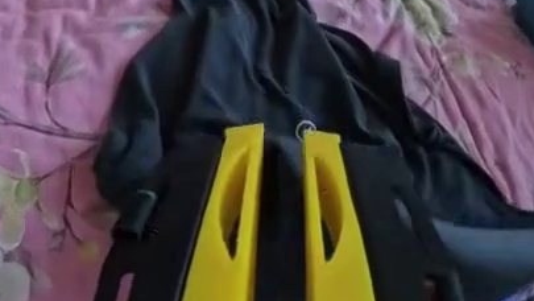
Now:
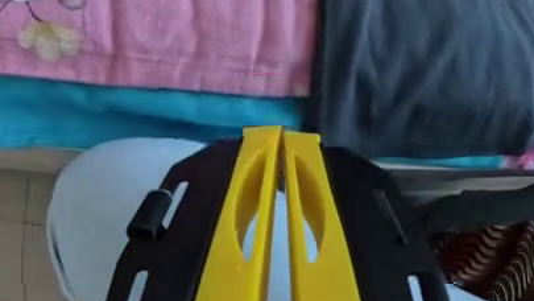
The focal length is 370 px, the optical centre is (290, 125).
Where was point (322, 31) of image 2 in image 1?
out of view
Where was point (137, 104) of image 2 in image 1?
out of view
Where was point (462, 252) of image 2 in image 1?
out of view
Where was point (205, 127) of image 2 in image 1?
out of view
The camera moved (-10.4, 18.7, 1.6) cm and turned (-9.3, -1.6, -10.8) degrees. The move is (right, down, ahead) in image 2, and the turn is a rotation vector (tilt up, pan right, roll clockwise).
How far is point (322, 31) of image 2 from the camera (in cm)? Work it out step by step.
Match in image 1: out of view, so can't triangulate
Depth ≈ 28.8 cm
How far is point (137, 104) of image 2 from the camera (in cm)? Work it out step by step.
Match in image 1: out of view, so can't triangulate
Depth ≈ 25.5 cm
